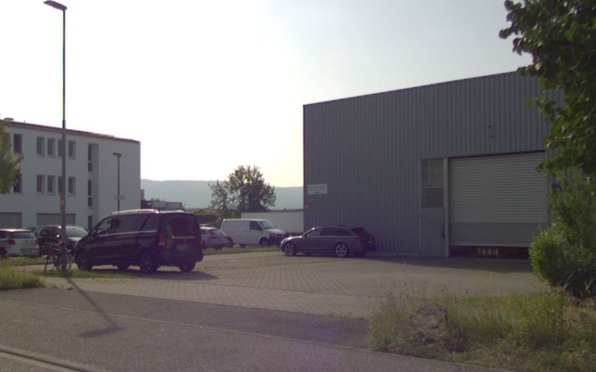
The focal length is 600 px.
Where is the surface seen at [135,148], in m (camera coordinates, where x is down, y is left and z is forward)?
(-3.45, 15.35, 55.87)

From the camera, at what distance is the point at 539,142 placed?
26714mm

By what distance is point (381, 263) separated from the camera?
25.6m

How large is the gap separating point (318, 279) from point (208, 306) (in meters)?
6.93

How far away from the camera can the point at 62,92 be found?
17.8 m

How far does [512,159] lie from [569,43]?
864 inches

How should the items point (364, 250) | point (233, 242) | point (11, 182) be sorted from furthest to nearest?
point (233, 242), point (364, 250), point (11, 182)

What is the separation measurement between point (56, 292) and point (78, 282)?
8.69 feet

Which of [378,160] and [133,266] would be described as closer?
[133,266]

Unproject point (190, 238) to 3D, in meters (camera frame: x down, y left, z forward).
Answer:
(1.57, 3.29, 18.19)

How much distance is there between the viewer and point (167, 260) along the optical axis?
17337 mm

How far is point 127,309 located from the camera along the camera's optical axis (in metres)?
10.4

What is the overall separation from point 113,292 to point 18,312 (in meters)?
3.08

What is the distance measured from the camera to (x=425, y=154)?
29373mm

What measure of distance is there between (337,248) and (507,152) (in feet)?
27.1

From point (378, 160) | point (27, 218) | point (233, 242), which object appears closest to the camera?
point (378, 160)

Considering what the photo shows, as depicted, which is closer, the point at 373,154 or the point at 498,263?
the point at 498,263

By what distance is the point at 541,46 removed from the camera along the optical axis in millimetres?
6615

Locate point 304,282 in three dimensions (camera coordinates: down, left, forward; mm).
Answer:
(2474, -148, 16127)

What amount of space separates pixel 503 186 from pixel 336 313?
19.6 m

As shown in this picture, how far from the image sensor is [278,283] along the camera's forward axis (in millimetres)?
15172

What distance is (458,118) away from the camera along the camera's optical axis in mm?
28649
